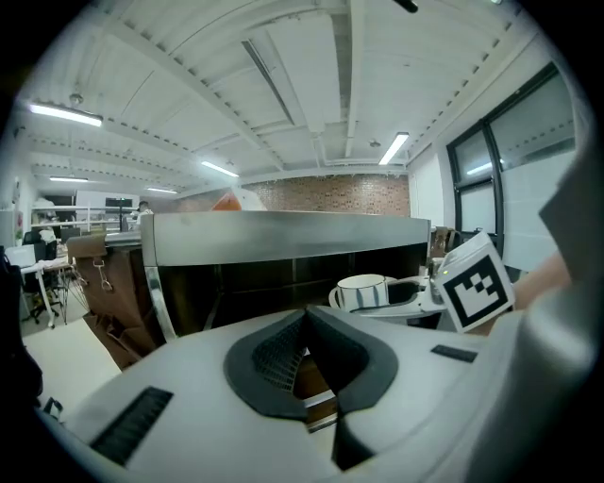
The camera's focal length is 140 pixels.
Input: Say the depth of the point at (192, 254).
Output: 0.18 m
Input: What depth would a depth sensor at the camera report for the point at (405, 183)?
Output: 3.38 m
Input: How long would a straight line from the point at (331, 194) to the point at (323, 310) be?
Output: 3.96 m
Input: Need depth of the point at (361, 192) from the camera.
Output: 3.62 m
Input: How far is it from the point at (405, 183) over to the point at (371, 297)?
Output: 4.53 m
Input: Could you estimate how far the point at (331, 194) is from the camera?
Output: 3.77 m
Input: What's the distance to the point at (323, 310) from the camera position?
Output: 0.10 m
